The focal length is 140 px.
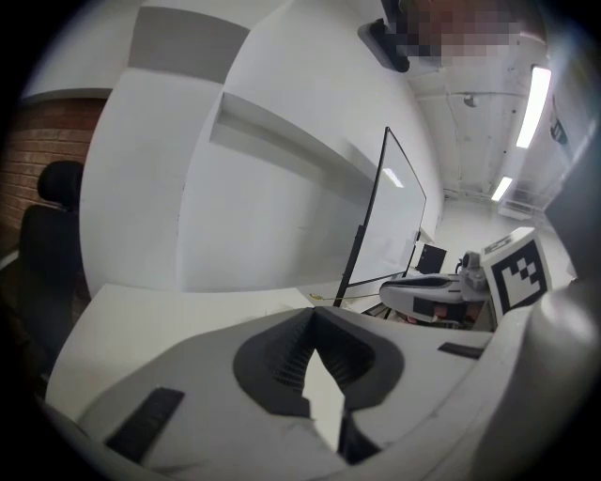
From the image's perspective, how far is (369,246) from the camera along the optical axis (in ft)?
2.348

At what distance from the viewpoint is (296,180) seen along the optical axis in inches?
28.61

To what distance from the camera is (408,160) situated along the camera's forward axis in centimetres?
117.6

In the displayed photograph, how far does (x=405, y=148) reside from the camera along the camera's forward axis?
1.087m

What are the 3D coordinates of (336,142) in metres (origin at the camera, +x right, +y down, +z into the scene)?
(0.160, -0.483, 0.625)

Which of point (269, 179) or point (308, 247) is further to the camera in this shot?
point (308, 247)

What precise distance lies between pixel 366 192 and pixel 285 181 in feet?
2.418

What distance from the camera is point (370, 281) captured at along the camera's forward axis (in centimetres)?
84.6

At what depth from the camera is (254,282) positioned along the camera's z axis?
735 mm

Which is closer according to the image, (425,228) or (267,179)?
(267,179)

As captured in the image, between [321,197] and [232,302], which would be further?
[321,197]

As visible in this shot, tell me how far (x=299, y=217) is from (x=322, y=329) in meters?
0.726

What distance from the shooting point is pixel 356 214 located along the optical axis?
107.9 cm

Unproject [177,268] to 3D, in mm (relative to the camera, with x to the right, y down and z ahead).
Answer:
(-421, 100, 367)

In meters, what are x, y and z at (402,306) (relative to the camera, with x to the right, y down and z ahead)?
(0.115, 0.082, 0.138)

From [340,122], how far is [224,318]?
3.207ft

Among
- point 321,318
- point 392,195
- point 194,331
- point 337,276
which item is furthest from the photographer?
point 337,276

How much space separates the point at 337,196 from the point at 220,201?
0.705 metres

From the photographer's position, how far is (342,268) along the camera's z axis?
114.4 cm

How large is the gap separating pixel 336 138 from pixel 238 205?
58.1 cm

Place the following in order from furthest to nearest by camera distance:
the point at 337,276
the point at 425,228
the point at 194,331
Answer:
the point at 425,228, the point at 337,276, the point at 194,331

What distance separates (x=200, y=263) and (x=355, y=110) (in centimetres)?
116.4

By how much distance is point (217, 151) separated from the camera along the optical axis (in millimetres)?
483
